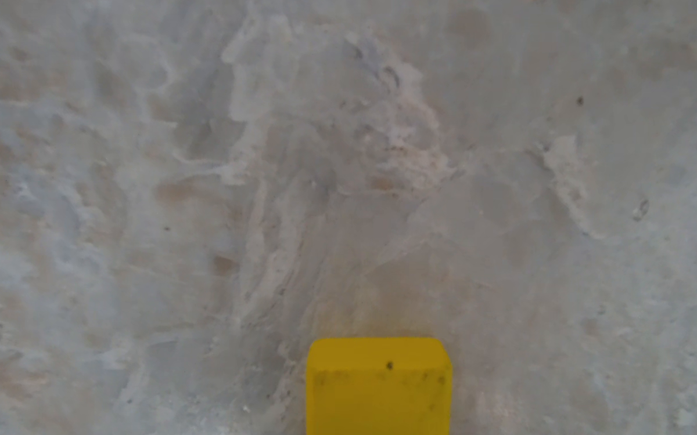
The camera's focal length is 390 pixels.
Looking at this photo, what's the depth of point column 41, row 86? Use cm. About 8.8 centimeters
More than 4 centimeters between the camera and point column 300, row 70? Yes
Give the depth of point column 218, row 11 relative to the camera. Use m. About 0.087 meters
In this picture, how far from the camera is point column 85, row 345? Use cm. About 9.3 centimeters
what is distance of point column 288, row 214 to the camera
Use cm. About 9.0 centimeters
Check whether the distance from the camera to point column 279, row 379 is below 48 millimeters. No
